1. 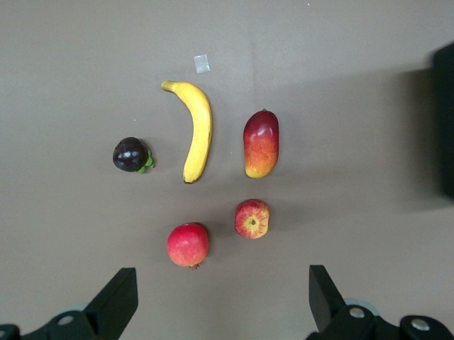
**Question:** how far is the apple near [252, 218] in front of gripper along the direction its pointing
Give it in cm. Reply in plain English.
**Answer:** Something like 35.2 cm.

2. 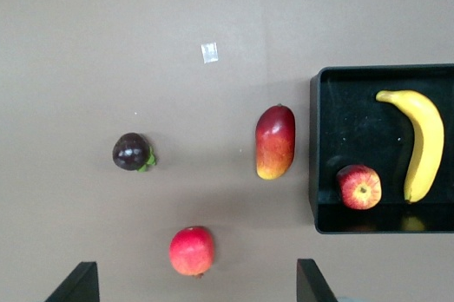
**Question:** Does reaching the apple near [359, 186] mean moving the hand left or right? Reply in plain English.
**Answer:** Hmm, right.

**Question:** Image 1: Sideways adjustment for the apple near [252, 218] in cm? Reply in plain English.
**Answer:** Best guess: 2.6 cm right.

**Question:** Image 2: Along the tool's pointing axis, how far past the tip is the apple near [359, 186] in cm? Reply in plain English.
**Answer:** 34.5 cm in the pointing direction.

